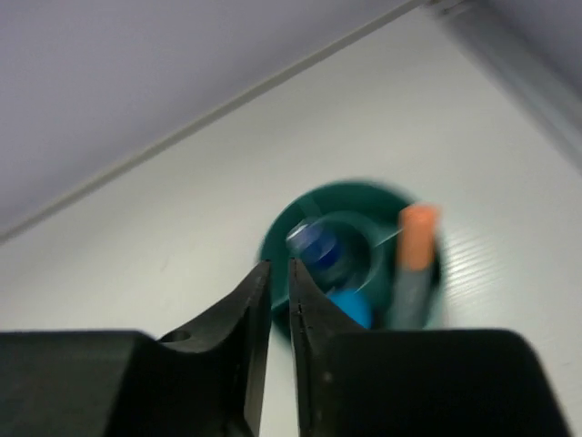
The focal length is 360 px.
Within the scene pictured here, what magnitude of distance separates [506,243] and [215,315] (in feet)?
1.046

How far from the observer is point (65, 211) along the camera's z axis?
23.05 inches

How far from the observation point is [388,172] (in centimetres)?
39.9

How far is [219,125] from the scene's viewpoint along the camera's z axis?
535mm

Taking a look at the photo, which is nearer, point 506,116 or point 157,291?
point 506,116

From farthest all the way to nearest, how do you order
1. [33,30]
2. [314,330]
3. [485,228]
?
[33,30], [485,228], [314,330]

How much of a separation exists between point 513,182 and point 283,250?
0.233 metres

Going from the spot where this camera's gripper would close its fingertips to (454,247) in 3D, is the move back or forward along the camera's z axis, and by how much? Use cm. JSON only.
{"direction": "forward", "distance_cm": 19.1}

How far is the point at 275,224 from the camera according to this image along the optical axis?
30.8cm

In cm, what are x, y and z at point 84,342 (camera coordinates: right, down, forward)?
(-2.0, 1.2, 3.4)

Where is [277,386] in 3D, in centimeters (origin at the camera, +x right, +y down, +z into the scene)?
(-1.5, 16.0, 34.7)

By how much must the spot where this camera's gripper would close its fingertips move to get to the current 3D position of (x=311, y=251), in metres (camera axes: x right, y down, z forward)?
(0.017, 0.001, 0.085)

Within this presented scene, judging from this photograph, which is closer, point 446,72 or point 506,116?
point 506,116

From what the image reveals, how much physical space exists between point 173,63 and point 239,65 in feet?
0.305

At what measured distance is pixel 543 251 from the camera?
0.312 m

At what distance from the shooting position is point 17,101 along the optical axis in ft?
1.554

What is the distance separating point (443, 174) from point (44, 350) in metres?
0.391

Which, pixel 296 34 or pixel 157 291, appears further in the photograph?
pixel 296 34

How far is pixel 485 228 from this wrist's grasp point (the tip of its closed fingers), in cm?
26.5

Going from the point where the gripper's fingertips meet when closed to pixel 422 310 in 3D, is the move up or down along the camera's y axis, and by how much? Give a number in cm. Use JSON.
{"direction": "down", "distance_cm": 4.1}

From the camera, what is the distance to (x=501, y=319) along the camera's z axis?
30.3cm

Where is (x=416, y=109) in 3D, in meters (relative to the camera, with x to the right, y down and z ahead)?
(0.145, -0.130, 0.419)

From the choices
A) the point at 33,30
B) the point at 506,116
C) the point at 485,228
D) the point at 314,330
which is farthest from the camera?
the point at 33,30

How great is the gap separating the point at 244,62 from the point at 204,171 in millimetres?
171

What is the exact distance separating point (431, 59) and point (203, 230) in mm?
357

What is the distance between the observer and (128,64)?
476 mm

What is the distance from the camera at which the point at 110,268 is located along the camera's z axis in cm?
49.4
